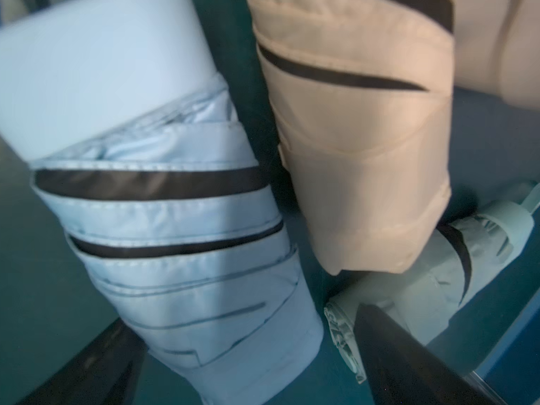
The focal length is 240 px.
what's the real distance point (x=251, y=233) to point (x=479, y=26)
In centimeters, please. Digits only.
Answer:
10.1
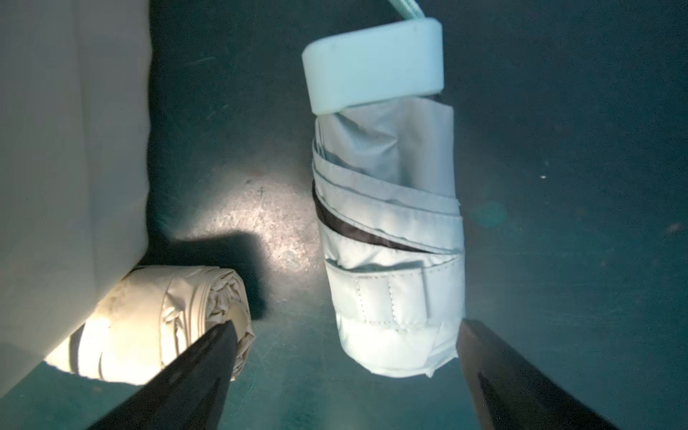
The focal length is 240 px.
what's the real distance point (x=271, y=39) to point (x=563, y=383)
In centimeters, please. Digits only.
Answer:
27.5
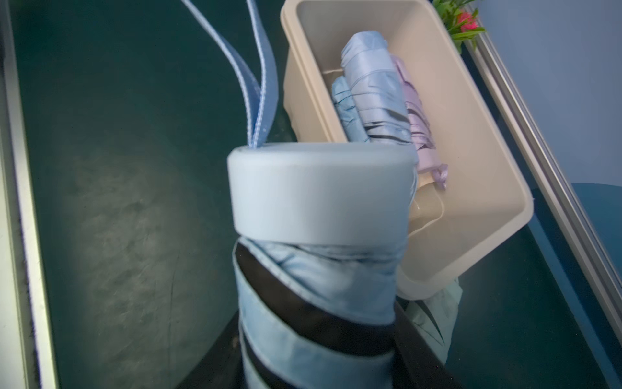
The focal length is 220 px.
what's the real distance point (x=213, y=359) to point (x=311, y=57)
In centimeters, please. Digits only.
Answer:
22.8
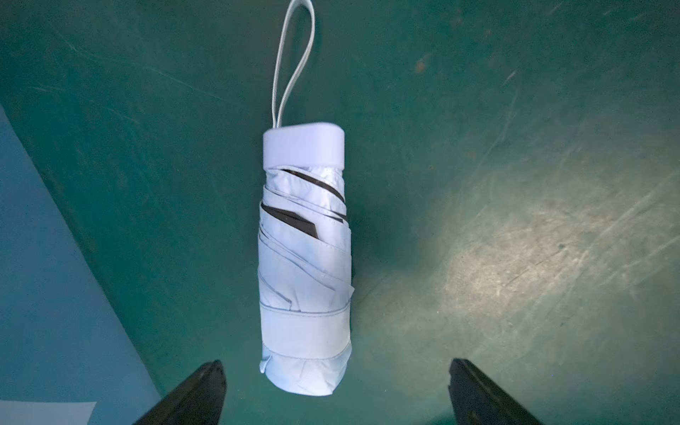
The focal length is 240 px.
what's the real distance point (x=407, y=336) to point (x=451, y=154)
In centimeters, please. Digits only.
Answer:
11.7
